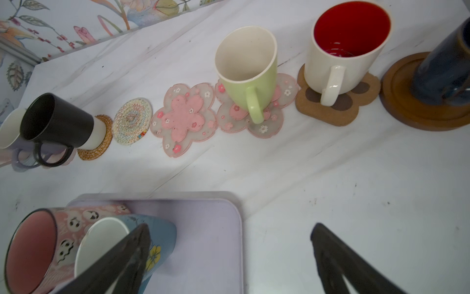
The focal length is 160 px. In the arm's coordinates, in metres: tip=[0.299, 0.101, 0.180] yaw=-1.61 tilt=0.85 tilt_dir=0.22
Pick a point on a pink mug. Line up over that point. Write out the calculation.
Pink mug: at (40, 260)
Where the gripper would land: (259, 213)
Gap right in the picture ~ -0.244 m
Gap up in the picture ~ -0.044 m
Picture right, in the arm's axes = (cos(yaw), sin(yaw)) = (cos(-1.61), sin(-1.61)) = (-0.039, -0.999)
Picture up, in the arm's axes = (-sin(yaw), cos(yaw)) = (0.999, -0.039)
Move = gap right * picture right + gap up * picture up = -0.244 * (-0.039, -0.999) + (-0.044) * (0.999, -0.039) = (-0.034, 0.245) m
Goal = tip + move = (0.299, 0.101) + (-0.034, 0.245) = (0.265, 0.346) m
Length of the move = sqrt((-0.034)**2 + 0.245**2) = 0.247 m
Lined up before moving (within 0.02 m)? 0.247 >= 0.02, so no
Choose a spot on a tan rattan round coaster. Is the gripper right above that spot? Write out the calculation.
Tan rattan round coaster: at (87, 154)
Where the gripper would land: (259, 213)
Gap right in the picture ~ -0.388 m
Gap up in the picture ~ 0.116 m
Picture right, in the arm's axes = (cos(yaw), sin(yaw)) = (cos(-1.61), sin(-1.61)) = (-0.039, -0.999)
Picture up, in the arm's axes = (-sin(yaw), cos(yaw)) = (0.999, -0.039)
Move = gap right * picture right + gap up * picture up = -0.388 * (-0.039, -0.999) + 0.116 * (0.999, -0.039) = (0.131, 0.383) m
Goal = tip + move = (0.299, 0.101) + (0.131, 0.383) = (0.430, 0.484) m
Length of the move = sqrt(0.131**2 + 0.383**2) = 0.405 m
Lined up (within 0.02 m)? 0.405 >= 0.02, so no
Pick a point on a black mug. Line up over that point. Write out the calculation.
Black mug: at (54, 121)
Where the gripper would land: (259, 213)
Gap right in the picture ~ -0.335 m
Gap up in the picture ~ 0.142 m
Picture right, in the arm's axes = (cos(yaw), sin(yaw)) = (cos(-1.61), sin(-1.61)) = (-0.039, -0.999)
Picture up, in the arm's axes = (-sin(yaw), cos(yaw)) = (0.999, -0.039)
Move = gap right * picture right + gap up * picture up = -0.335 * (-0.039, -0.999) + 0.142 * (0.999, -0.039) = (0.155, 0.329) m
Goal = tip + move = (0.299, 0.101) + (0.155, 0.329) = (0.454, 0.430) m
Length of the move = sqrt(0.155**2 + 0.329**2) = 0.364 m
Lined up before moving (within 0.02 m)? 0.364 >= 0.02, so no
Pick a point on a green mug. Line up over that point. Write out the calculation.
Green mug: at (247, 50)
Where the gripper would land: (259, 213)
Gap right in the picture ~ 0.007 m (as if seen from straight overhead; perspective puts the point's pixel left of the landing spot)
Gap up in the picture ~ 0.212 m
Picture right, in the arm's axes = (cos(yaw), sin(yaw)) = (cos(-1.61), sin(-1.61)) = (-0.039, -0.999)
Picture up, in the arm's axes = (-sin(yaw), cos(yaw)) = (0.999, -0.039)
Move = gap right * picture right + gap up * picture up = 0.007 * (-0.039, -0.999) + 0.212 * (0.999, -0.039) = (0.212, -0.015) m
Goal = tip + move = (0.299, 0.101) + (0.212, -0.015) = (0.511, 0.086) m
Length of the move = sqrt(0.212**2 + (-0.015)**2) = 0.213 m
Lined up before moving (within 0.02 m)? 0.213 >= 0.02, so no
